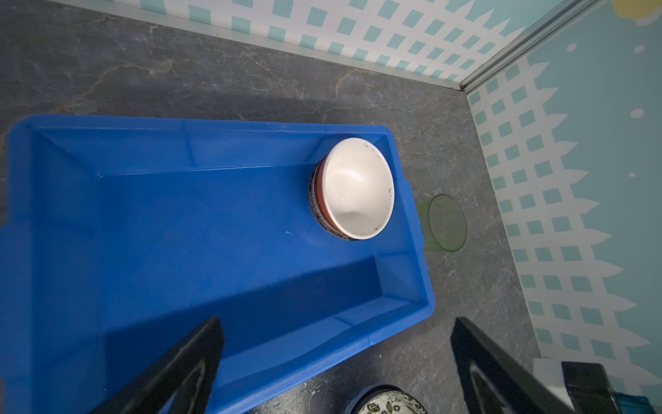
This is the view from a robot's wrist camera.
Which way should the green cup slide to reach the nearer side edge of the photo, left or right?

Right.

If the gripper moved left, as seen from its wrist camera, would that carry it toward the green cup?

No.

